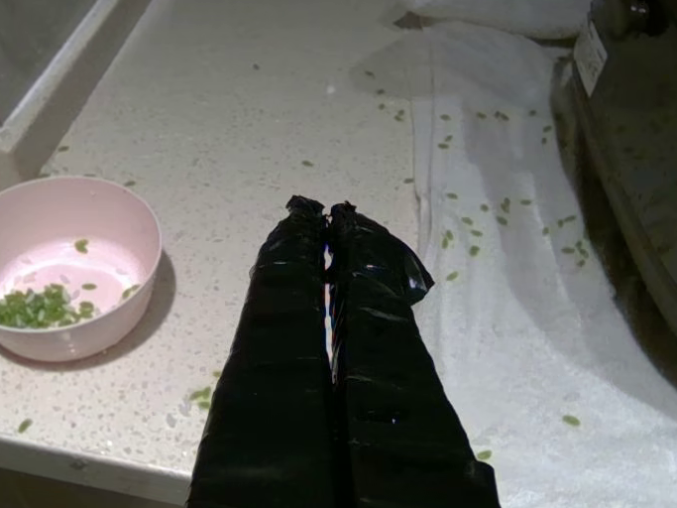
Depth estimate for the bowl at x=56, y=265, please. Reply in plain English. About 15.3 inches from the camera.
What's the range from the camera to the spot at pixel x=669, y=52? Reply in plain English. Somewhere near 14.2 inches.
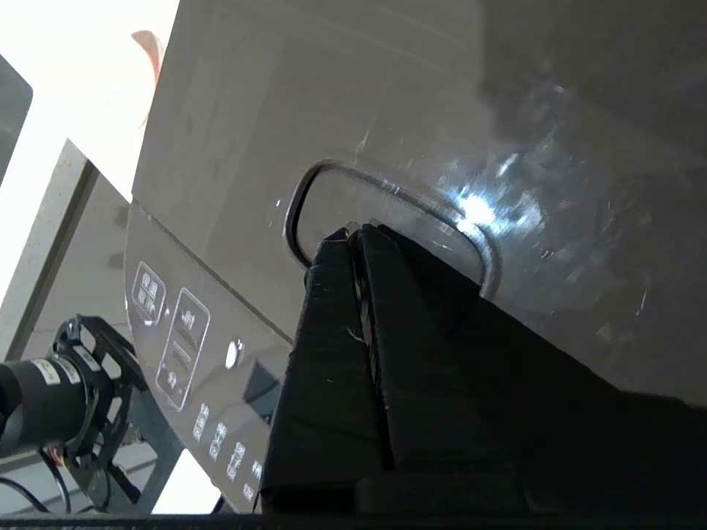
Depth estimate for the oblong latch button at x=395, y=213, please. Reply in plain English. About 5.4 inches from the camera.
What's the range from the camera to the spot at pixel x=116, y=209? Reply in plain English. Somewhere near 27.6 inches.
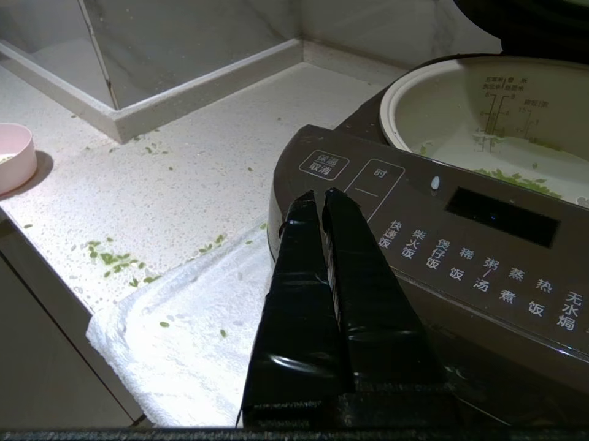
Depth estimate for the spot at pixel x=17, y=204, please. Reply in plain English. About 18.9 inches from the camera.
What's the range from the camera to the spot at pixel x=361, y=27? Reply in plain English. Somewhere near 27.3 inches.
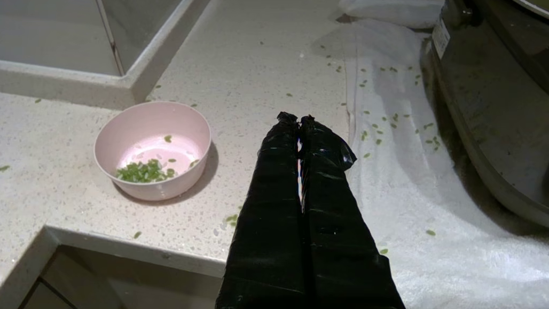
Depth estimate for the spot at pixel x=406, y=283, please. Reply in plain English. About 12.3 inches from the camera.
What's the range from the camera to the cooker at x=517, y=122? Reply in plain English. Somewhere near 11.7 inches.
